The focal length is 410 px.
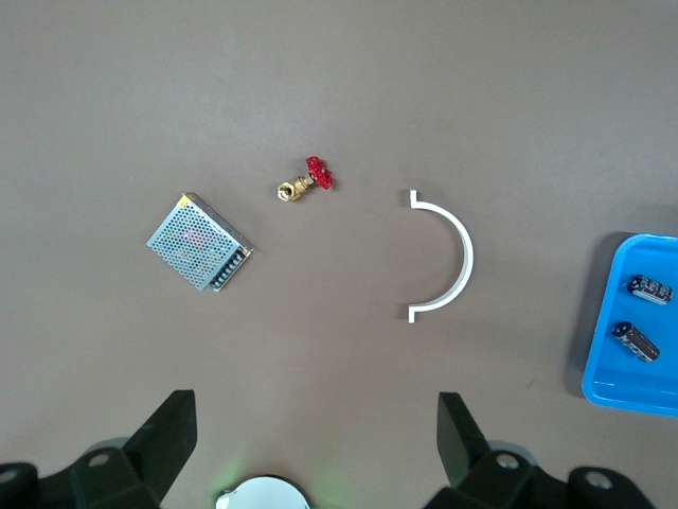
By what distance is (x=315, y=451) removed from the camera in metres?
0.702

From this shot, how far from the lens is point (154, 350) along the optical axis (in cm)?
69.1

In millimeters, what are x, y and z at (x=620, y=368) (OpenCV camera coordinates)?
(430, 169, 630)

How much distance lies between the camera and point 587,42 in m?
0.549

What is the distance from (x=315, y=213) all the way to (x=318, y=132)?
12.0 centimetres

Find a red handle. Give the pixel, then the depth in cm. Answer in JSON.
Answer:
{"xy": [319, 172], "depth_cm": 57.3}

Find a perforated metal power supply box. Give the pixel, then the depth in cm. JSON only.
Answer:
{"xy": [199, 243], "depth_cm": 61.5}

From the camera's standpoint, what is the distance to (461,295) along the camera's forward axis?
2.066 ft

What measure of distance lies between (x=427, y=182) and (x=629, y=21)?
13.08 inches

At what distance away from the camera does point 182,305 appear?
0.671m

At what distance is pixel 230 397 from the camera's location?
0.696 meters

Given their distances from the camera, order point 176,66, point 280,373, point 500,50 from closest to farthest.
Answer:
point 500,50, point 176,66, point 280,373

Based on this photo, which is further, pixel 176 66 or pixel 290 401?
pixel 290 401

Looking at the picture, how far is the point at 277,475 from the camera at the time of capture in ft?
2.353

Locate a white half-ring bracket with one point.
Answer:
(468, 255)

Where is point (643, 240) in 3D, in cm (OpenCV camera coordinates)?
(41.4, -2.6, 55.9)

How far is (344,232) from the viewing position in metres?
0.626

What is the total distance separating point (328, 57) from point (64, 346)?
25.47 inches

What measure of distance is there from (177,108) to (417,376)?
557 millimetres

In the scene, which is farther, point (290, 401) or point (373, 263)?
point (290, 401)
